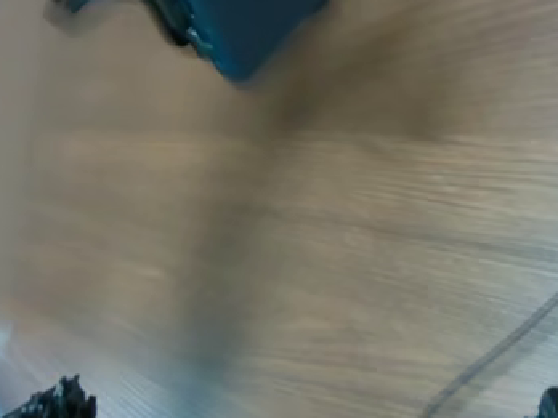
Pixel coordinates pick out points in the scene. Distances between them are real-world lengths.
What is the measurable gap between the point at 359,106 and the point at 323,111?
4.2 centimetres

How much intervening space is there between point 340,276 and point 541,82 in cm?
21.3

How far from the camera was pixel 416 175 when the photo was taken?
40.5 cm

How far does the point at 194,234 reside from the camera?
1.901 ft

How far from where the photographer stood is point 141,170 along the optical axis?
0.682 m

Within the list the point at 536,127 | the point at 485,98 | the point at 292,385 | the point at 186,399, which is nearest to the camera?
the point at 536,127

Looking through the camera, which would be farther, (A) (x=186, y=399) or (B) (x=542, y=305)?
(A) (x=186, y=399)

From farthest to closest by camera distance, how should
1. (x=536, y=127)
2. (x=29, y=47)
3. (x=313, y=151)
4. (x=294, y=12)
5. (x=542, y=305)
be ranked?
(x=29, y=47), (x=313, y=151), (x=536, y=127), (x=542, y=305), (x=294, y=12)

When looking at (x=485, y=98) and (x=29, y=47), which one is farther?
(x=29, y=47)

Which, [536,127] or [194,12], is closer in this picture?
[194,12]

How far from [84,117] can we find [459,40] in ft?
2.000

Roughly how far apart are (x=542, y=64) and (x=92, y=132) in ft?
2.104

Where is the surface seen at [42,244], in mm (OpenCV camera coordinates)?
(-364, 55, 834)

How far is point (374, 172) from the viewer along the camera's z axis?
0.434m

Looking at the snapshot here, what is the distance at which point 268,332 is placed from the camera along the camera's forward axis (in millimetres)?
475

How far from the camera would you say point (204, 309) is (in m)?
0.542

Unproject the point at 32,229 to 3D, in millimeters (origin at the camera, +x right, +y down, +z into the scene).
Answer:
(-393, 34, 866)

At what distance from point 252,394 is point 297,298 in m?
0.099

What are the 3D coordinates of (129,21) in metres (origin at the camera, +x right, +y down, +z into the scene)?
(-0.220, -0.279, 0.798)

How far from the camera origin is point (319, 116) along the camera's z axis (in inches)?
19.33

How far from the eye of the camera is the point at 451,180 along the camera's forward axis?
0.383 meters

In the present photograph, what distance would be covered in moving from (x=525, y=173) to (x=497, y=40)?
11.0cm

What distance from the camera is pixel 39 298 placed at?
0.802m
